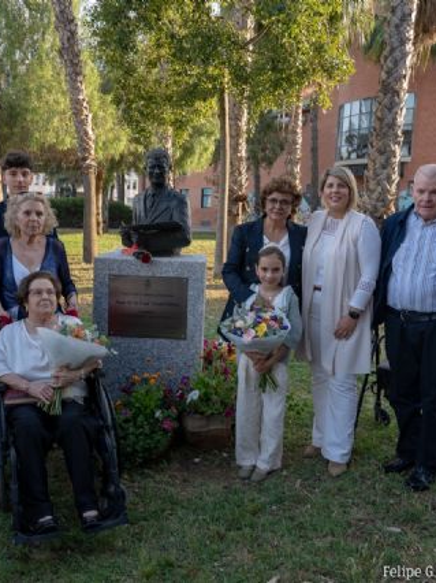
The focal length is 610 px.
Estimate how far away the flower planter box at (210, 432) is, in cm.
460.9
